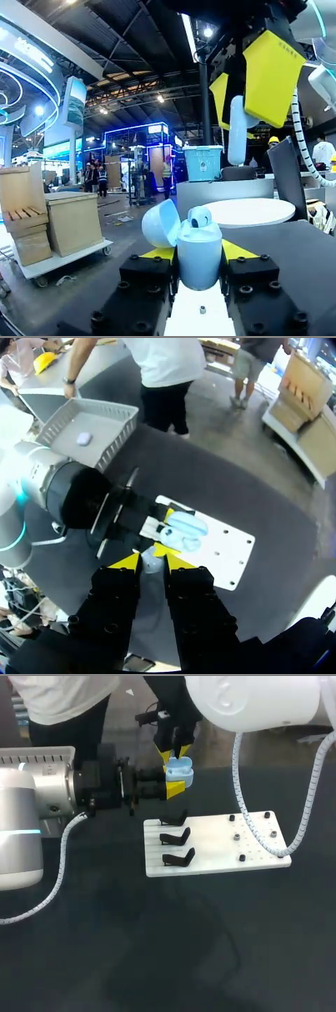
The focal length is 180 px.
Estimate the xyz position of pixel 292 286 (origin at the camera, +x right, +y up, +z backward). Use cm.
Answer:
(22.8, -23.0, -21.3)

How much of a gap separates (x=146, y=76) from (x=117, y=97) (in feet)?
4.299

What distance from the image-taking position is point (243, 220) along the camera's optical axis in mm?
768

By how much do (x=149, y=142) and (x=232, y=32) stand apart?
20.482 feet

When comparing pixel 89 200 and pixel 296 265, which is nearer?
pixel 296 265

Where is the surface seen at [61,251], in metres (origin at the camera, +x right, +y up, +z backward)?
(-0.895, -0.639, -1.109)

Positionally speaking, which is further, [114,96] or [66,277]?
[114,96]

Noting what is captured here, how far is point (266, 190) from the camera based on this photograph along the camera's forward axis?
4.448 ft

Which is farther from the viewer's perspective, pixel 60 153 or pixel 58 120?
pixel 60 153

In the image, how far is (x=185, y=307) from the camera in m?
0.226

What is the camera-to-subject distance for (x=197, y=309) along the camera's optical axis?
0.717ft

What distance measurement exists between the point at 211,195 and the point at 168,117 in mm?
5463

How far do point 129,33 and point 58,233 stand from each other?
4.410 metres

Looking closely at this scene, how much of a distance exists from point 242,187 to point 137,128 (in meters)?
5.564

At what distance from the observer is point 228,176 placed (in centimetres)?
142.6

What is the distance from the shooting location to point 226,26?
9.4cm

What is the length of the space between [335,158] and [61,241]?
2955 mm

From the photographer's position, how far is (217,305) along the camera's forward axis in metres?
0.220

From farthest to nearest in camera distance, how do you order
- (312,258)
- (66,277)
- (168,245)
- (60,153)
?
(60,153)
(66,277)
(312,258)
(168,245)

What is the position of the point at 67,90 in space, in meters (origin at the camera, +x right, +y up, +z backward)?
(-2.106, 1.557, -2.913)

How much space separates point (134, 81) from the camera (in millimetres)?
5544

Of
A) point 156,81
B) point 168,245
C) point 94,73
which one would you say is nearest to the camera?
point 168,245

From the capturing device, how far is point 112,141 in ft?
21.127
